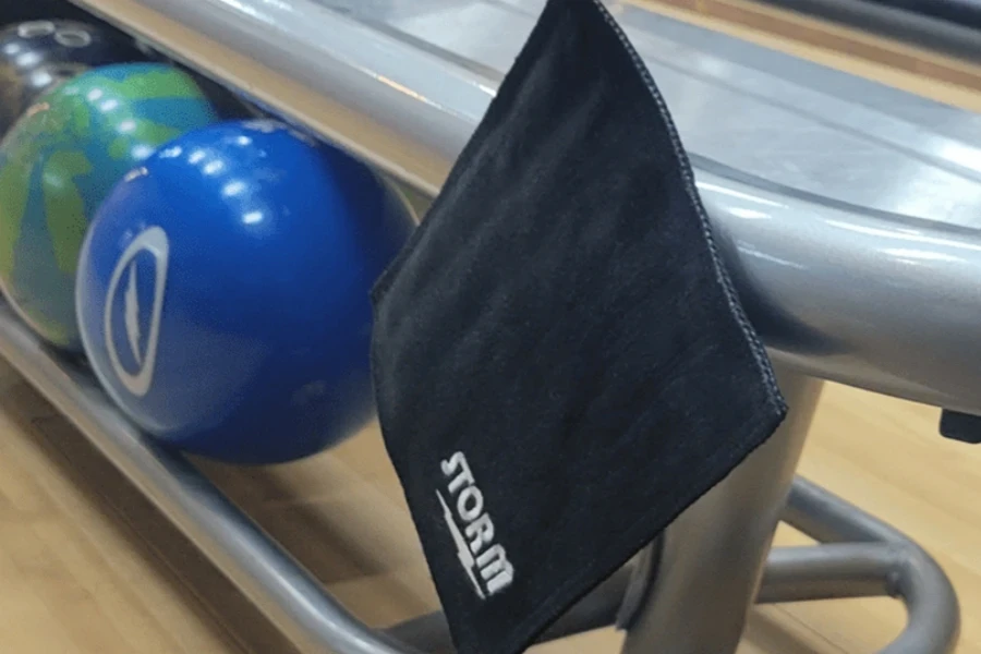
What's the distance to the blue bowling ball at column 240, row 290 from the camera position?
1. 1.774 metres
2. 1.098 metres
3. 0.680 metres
2

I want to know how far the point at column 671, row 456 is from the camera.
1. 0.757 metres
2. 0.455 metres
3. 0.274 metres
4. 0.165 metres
1

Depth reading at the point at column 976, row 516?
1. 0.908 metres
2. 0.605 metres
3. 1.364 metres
3

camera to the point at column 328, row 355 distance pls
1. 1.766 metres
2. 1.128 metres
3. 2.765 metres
2

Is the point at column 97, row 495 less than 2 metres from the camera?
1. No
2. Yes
2

